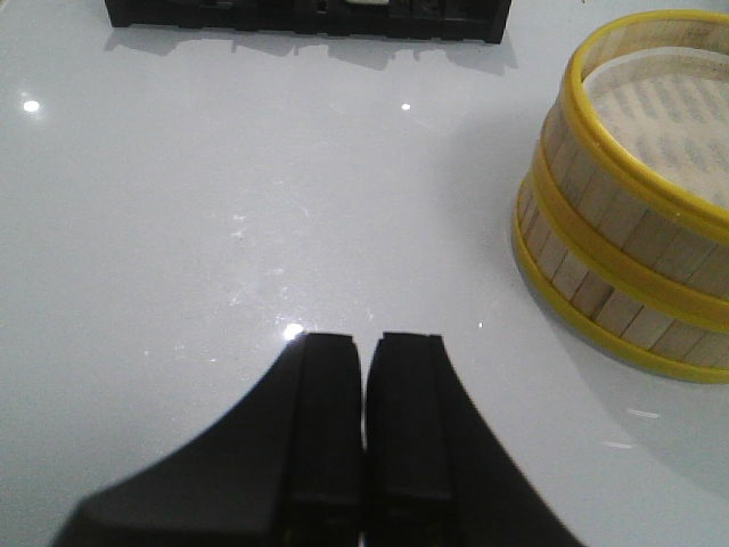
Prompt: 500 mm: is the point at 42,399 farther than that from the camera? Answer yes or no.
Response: No.

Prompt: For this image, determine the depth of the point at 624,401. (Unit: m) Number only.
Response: 0.342

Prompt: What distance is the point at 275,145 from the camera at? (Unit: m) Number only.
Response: 0.474

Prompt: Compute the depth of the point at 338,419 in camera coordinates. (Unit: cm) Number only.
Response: 8.8

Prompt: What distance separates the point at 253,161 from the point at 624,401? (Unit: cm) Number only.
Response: 32.2

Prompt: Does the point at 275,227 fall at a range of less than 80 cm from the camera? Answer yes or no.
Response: Yes.

